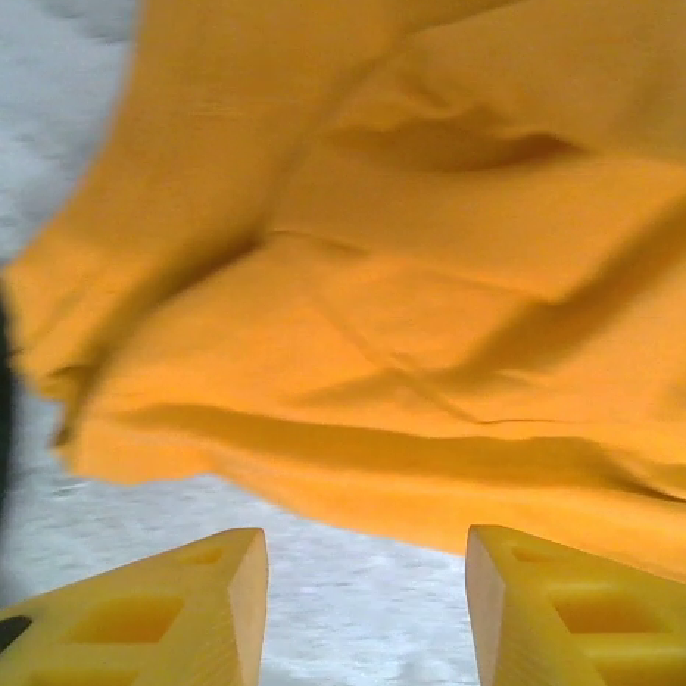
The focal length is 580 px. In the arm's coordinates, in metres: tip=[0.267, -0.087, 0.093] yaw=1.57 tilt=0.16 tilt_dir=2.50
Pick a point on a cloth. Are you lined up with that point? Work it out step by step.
Cloth: at (421, 262)
Spot straight below the gripper: (340, 400)
Error right in the image ≈ 0.021 m
Error up in the image ≈ 0.035 m
Image right, in the arm's axes = (cos(yaw), sin(yaw)) = (cos(1.57), sin(1.57)) = (0.001, 1.000)
Image up, in the arm's axes = (-sin(yaw), cos(yaw)) = (-1.000, 0.001)
Move = error right · image right + error up · image up = 0.021 · (0.001, 1.000) + 0.035 · (-1.000, 0.001) = (-0.035, 0.021) m
Target = tip + move = (0.267, -0.087) + (-0.035, 0.021) = (0.232, -0.066) m
Length of the move = √((-0.035)² + 0.021²) = 0.041 m
Lined up (within 0.02 m)? 0.041 ≥ 0.02, so no
